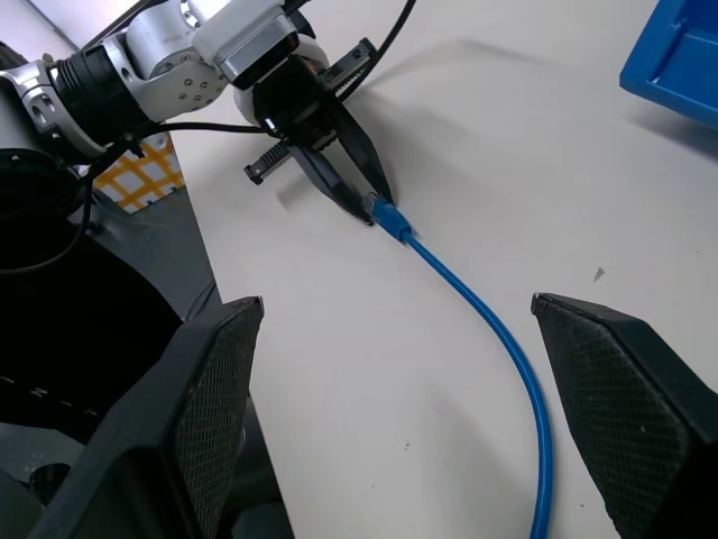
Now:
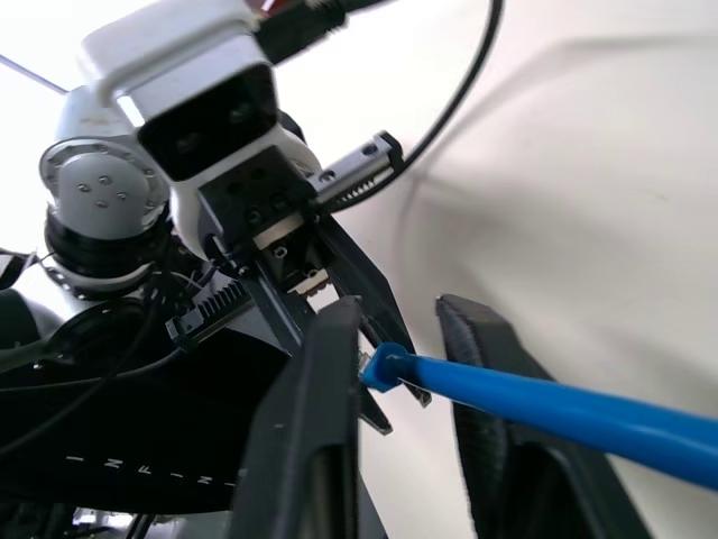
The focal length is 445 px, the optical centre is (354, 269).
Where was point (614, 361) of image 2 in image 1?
[466, 320]
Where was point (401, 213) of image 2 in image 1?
hidden
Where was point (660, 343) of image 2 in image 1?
[500, 312]
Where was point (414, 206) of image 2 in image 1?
hidden
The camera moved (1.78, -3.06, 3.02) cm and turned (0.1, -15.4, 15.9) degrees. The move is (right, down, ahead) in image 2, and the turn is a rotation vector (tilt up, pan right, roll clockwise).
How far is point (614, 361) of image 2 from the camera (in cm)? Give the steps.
In image 1: (466, 320)
Lens distortion: small
Without the rotation = (466, 320) rotated by (-0.1, 15.4, -15.9) degrees = (616, 272)
Disparity in y = 272 - 361 = -89 px
Pixels from centre = 272 - 269 = 3 px
Depth = (focal length * move down - pixels from centre * move ahead) / disparity = (445 * (-3.06) - 3 * 3.02) / (-89) = (-1361.7 - 9.06) / (-89) = -1370.76 / (-89) = 15.4 cm
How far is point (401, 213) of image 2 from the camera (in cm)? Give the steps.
In image 1: hidden, so can't triangulate
Depth: about 28.4 cm
